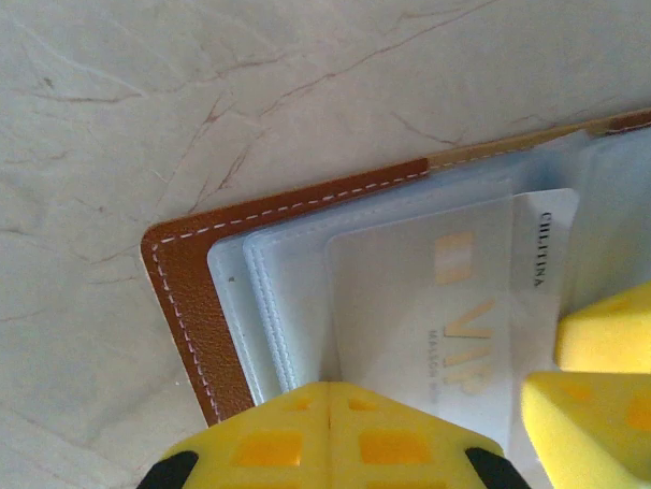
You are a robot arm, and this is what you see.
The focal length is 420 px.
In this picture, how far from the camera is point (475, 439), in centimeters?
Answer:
6.5 cm
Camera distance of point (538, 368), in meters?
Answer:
0.108 m
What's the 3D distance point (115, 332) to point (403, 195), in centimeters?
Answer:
6.4 cm
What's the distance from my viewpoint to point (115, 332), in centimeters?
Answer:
8.5 cm
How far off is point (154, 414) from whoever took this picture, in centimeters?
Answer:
9.5 cm
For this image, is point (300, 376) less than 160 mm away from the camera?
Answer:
yes
